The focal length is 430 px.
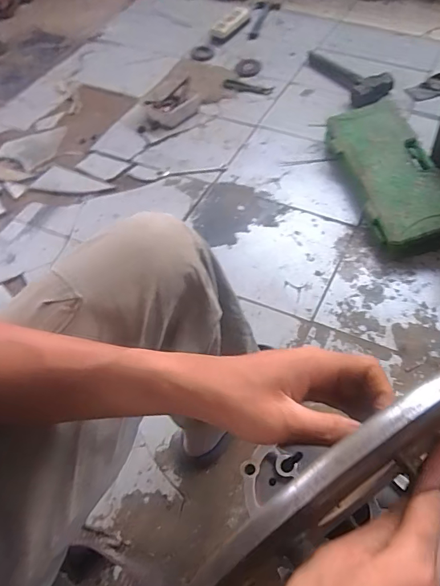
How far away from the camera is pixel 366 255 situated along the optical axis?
96.8cm

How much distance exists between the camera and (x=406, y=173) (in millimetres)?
1001

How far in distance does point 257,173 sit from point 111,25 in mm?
1018

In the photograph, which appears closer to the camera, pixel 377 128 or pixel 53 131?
pixel 377 128

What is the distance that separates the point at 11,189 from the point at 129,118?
0.393m

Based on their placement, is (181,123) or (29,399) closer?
(29,399)

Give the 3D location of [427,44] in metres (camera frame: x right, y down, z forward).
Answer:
(0.742, -0.856, 1.443)

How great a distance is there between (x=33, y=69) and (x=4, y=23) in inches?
11.82

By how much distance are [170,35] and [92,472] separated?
67.81 inches

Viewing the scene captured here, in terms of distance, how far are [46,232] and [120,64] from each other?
0.814 m

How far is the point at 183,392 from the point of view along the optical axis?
27.9cm

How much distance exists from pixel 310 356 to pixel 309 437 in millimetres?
51

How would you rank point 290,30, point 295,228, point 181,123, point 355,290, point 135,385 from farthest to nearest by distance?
point 290,30
point 181,123
point 295,228
point 355,290
point 135,385

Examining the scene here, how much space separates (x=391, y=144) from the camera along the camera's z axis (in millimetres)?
1059

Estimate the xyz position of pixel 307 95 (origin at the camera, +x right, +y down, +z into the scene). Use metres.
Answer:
(0.300, -0.615, 1.374)

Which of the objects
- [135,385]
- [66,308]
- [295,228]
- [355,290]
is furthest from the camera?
[295,228]

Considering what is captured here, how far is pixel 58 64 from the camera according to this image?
5.503 feet

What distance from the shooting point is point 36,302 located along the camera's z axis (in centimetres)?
38.0

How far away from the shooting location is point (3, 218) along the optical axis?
123.1 centimetres

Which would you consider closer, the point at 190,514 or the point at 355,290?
the point at 190,514

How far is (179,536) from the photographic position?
2.293 feet

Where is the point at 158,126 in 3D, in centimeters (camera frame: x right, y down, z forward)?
(-15.2, -48.0, 136.5)

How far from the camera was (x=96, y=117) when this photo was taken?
1472 millimetres
